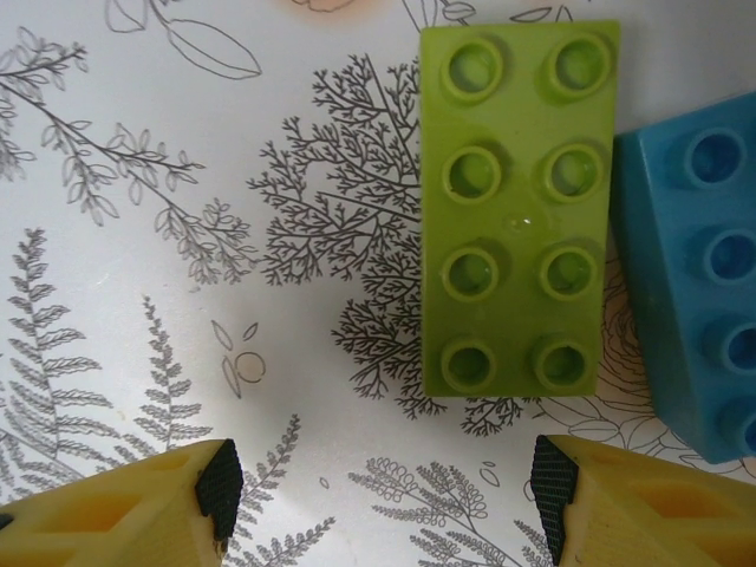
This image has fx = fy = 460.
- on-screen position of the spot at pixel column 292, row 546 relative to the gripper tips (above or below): Below.
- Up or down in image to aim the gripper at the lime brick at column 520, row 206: Up.
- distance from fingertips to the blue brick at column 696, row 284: 0.066 m.
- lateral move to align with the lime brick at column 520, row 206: 0.022 m right.
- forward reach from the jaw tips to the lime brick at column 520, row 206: 0.006 m.
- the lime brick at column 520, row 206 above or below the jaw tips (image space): Above.
